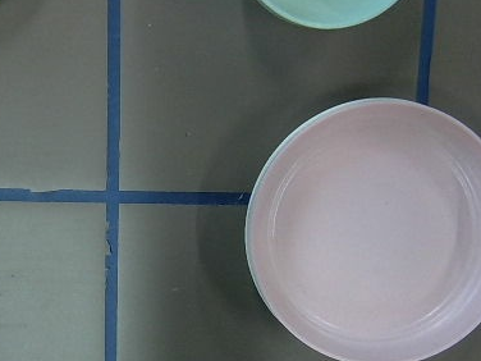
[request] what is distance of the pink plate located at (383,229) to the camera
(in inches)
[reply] About 18.7 inches.
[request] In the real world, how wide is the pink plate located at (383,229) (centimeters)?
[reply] About 20.0 centimeters.
